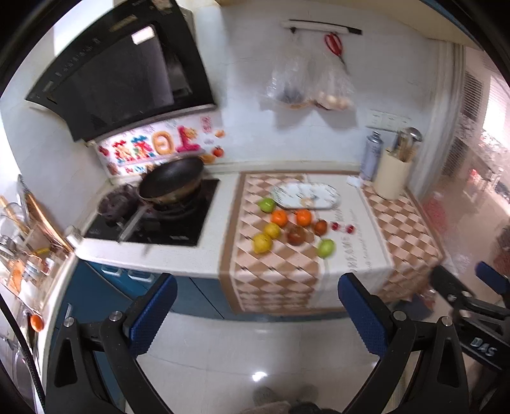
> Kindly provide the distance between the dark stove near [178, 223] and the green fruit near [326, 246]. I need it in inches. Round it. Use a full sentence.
The green fruit near [326, 246] lies at a distance from the dark stove near [178, 223] of about 22 inches.
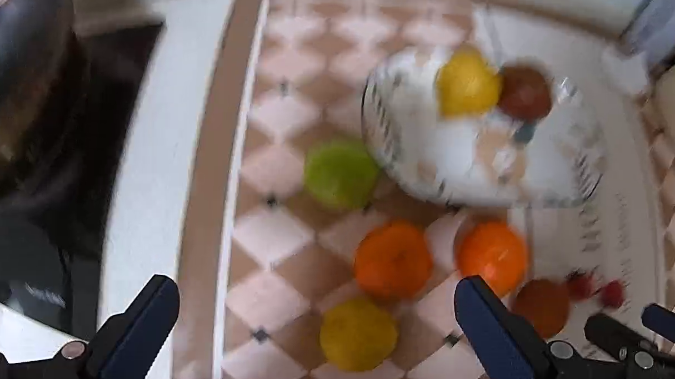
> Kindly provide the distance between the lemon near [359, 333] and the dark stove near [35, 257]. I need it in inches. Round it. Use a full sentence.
The dark stove near [35, 257] lies at a distance from the lemon near [359, 333] of about 14 inches.
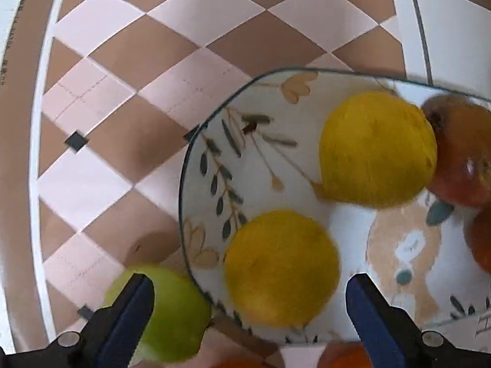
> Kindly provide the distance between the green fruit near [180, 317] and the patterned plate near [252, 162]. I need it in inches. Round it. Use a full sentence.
The patterned plate near [252, 162] lies at a distance from the green fruit near [180, 317] of about 4 inches.
